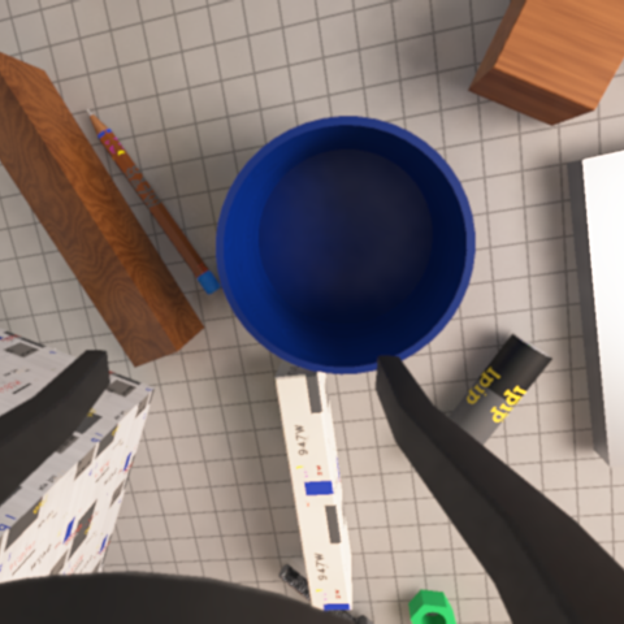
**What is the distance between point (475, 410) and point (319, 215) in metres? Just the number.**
0.11

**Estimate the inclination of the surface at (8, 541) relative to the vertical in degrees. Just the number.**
0

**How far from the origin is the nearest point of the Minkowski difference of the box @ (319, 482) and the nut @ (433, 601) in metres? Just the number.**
0.04

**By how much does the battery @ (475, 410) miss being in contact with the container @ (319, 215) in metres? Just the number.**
0.04

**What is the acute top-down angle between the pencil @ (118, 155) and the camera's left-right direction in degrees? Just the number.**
56

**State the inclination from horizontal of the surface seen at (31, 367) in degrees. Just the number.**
90

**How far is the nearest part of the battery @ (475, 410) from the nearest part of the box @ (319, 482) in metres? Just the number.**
0.04

